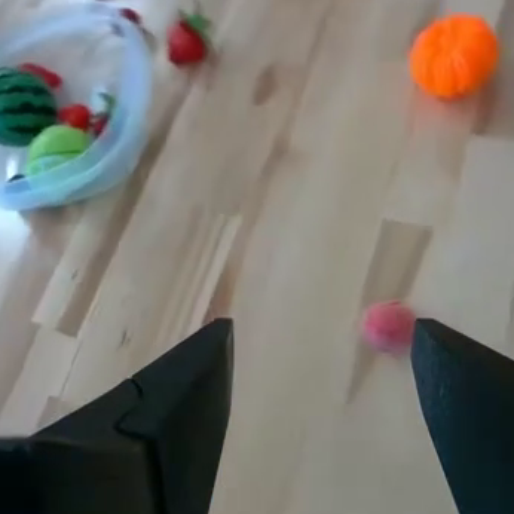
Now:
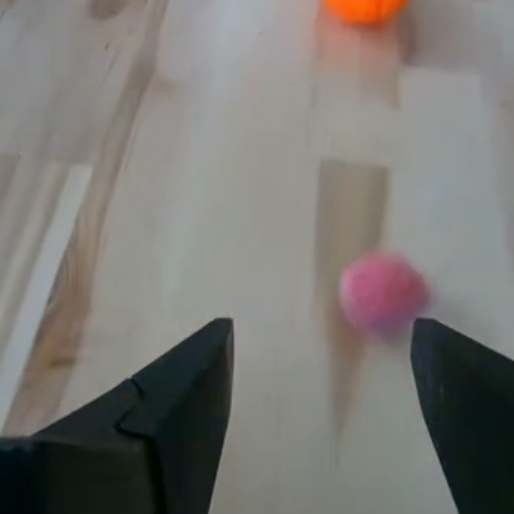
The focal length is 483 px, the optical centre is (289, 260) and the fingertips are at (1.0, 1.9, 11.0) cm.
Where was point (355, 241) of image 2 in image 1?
[392, 284]
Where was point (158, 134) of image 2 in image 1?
[282, 196]
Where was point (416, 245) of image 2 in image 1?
[436, 292]
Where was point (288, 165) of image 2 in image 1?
[361, 223]
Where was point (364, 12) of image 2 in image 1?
[443, 89]
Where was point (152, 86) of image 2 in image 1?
[284, 159]
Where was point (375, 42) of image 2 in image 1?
[455, 113]
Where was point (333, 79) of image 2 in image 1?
[414, 150]
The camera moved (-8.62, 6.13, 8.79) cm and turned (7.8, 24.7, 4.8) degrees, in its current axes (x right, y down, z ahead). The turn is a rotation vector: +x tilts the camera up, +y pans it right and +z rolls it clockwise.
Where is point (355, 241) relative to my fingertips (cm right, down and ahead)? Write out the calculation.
Same point in image 1: (392, 284)
Lens distortion: small
With the camera's turn undone = (392, 284) rotated by (-7.8, -24.7, -4.8) degrees = (185, 352)
Disparity in x = 185 − 355 = -170 px
Pixels from centre = 185 − 289 = -104 px
Depth = (focal length × move right − pixels from centre × move ahead) ÷ disparity = (483 × (-8.62) − (-104) × 8.79) ÷ (-170) = (-4163.46 − (-914.16)) ÷ (-170) = -3249.3 ÷ (-170) = 19.1 cm
Right of the camera = (x − centre x) × depth ÷ focal length = (355 − 289) × 19.1 ÷ 483 = 2.6 cm
Down from the camera = (y − centre y) × depth ÷ focal length = (241 − 260) × 19.1 ÷ 483 = -0.8 cm
Offset = (right, down, depth) − fingertips = (2.6, -0.8, 19.1) − (1.0, 1.9, 11.0) = (1.6, -2.7, 8.1) cm
Is that point where the fingertips would close? no
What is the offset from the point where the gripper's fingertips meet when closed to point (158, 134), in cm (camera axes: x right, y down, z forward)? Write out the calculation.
Same point in image 1: (282, 196)
Lens distortion: small
With the camera's turn undone = (282, 196) rotated by (-7.8, -24.7, -4.8) degrees = (56, 270)
Disparity in y = 270 − 134 = 136 px
Pixels from centre = 270 − 260 = 10 px
Depth = (focal length × move down − pixels from centre × move ahead) ÷ disparity = (483 × 6.13 − 10 × 8.79) ÷ 136 = (2960.79 − 87.9) ÷ 136 = 2872.89 ÷ 136 = 21.1 cm
Right of the camera = (x − centre x) × depth ÷ focal length = (158 − 289) × 21.1 ÷ 483 = -5.7 cm
Down from the camera = (y − centre y) × depth ÷ focal length = (134 − 260) × 21.1 ÷ 483 = -5.5 cm
Offset = (right, down, depth) − fingertips = (-5.7, -5.5, 21.1) − (1.0, 1.9, 11.0) = (-6.7, -7.4, 10.1) cm
Is that point where the fingertips would close? no
